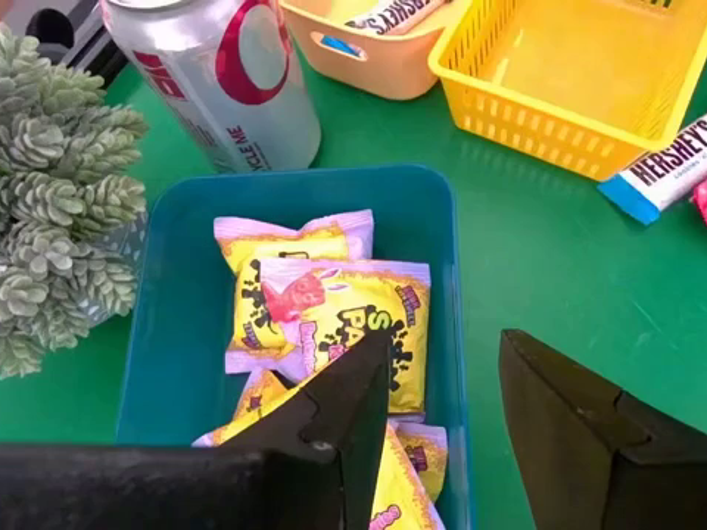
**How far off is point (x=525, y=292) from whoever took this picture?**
Estimated at 9.3 in.

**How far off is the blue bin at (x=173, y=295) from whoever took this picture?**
Estimated at 8.1 in.

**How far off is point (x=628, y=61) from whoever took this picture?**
Estimated at 10.6 in.

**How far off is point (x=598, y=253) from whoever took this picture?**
Estimated at 9.3 in.

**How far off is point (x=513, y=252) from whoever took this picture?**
Estimated at 9.6 in.

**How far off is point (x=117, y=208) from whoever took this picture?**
Estimated at 7.5 in.

